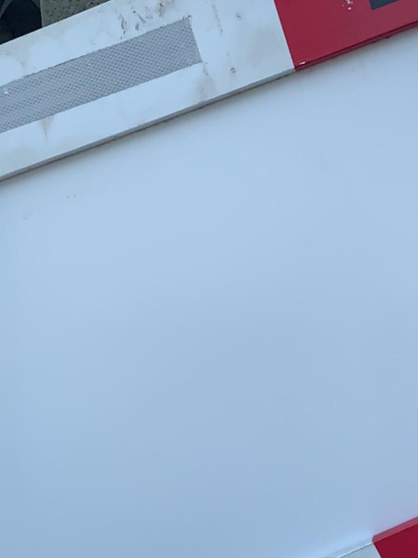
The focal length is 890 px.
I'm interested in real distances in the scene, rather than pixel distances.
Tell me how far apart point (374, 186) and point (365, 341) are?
17cm

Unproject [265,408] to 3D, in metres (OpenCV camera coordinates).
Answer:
(0.07, 0.15, 1.04)

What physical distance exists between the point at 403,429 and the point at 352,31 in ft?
1.46

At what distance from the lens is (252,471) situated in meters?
1.05

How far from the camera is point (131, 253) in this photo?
1061 mm

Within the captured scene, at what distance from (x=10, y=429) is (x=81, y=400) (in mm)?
102

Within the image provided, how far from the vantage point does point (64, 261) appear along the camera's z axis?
3.54 ft

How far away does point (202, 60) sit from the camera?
39.7 inches

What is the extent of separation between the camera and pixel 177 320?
105 centimetres

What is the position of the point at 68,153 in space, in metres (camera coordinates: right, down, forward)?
(-0.17, -0.15, 1.06)

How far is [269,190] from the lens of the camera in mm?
1018

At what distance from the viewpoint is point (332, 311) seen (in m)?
1.01

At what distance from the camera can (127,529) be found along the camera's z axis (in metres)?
1.09

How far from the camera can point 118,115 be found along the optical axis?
3.38 feet

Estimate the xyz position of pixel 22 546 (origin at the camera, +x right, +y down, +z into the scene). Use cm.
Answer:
(-23, 33, 112)
